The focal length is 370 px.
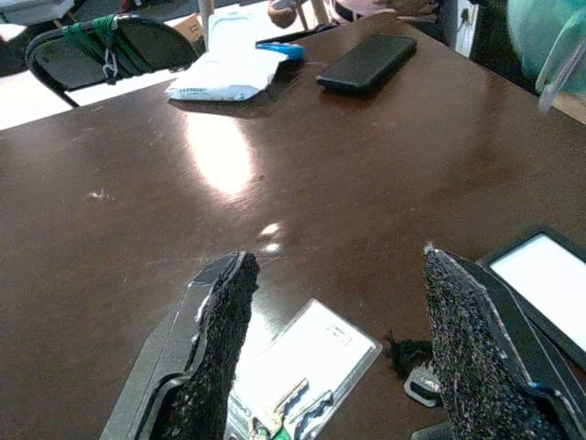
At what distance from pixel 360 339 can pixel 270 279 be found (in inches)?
3.59

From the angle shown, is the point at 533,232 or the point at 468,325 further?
the point at 533,232

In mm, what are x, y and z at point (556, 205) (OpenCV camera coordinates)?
(212, -11, 303)

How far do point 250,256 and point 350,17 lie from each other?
1.17 meters

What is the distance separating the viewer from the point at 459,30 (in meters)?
0.95

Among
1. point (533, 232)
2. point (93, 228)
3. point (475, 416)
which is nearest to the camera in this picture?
point (475, 416)

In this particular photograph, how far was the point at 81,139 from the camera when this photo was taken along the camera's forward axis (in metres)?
0.52

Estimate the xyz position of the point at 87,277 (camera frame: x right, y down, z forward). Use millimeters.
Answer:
(-190, 53, 336)

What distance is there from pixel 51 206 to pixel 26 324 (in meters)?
0.16

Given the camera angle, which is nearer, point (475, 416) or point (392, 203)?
point (475, 416)

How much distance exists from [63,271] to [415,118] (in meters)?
0.40

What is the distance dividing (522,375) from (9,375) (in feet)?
1.15

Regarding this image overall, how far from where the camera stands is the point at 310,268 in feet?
1.02

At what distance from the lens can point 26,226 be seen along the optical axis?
40.7 cm

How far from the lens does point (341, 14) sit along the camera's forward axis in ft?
3.70

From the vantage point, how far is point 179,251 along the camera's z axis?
34.2 cm

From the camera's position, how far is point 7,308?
13.01 inches

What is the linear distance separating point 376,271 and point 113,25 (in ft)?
3.00

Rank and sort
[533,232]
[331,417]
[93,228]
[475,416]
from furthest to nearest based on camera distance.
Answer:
[93,228] → [533,232] → [331,417] → [475,416]

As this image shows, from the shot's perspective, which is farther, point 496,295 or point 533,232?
point 533,232

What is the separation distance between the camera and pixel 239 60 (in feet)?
1.79

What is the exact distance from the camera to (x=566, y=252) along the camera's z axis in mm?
267

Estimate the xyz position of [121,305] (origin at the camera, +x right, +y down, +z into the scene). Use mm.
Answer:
(-145, 71, 307)
